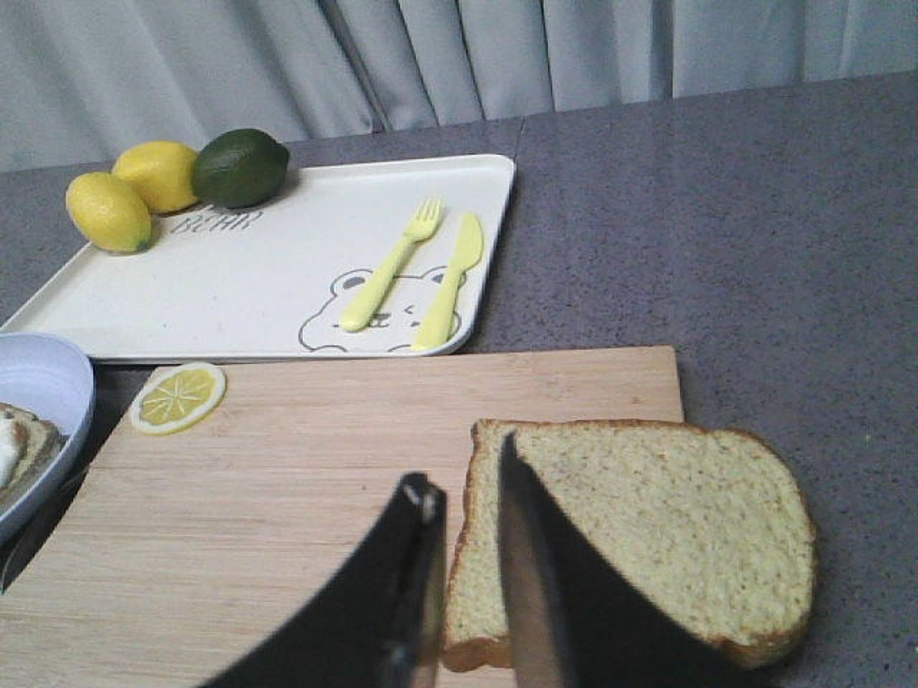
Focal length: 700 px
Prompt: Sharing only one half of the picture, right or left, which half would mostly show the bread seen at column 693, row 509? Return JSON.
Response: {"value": "right"}

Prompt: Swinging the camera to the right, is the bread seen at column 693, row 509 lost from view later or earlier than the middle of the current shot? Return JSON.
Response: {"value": "later"}

